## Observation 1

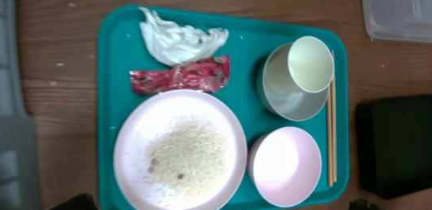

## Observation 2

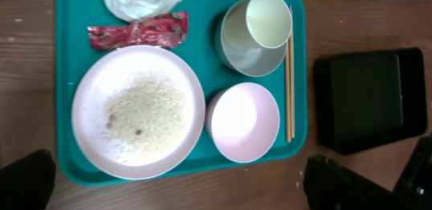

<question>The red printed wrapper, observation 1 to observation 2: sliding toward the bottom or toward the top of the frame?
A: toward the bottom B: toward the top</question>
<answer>B</answer>
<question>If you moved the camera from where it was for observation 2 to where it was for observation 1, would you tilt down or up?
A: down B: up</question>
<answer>B</answer>
